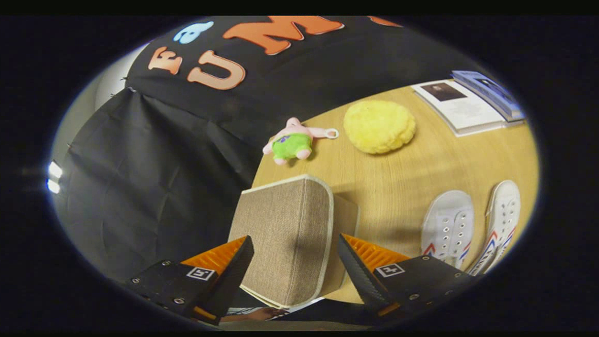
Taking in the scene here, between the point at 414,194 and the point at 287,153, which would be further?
the point at 287,153

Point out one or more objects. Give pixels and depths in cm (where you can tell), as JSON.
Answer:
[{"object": "wooden table", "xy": [397, 179], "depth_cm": 31.5}, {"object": "beige fabric storage box", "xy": [346, 215], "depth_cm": 29.1}, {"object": "magazine", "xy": [466, 107]}]

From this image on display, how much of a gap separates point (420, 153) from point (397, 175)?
8.0 centimetres

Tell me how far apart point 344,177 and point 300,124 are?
37.5 centimetres

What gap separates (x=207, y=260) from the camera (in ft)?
0.276

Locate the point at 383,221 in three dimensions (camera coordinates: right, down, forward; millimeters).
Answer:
(170, 118, 293)

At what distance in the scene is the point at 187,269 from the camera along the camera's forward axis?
62mm

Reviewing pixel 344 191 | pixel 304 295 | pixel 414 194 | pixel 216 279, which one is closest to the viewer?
pixel 216 279

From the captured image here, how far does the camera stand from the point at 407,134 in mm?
304

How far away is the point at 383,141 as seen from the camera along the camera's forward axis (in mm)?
329

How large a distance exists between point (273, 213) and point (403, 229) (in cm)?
24.3

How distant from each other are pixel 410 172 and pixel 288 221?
0.272 meters

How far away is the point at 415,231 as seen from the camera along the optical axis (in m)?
0.237

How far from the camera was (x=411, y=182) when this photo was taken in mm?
289

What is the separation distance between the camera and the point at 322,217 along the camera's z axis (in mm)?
230

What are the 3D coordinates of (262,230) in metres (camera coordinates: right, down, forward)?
(-0.061, 0.118, 0.259)

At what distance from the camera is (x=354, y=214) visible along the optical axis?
1.048 ft

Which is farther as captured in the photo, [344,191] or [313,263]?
[344,191]
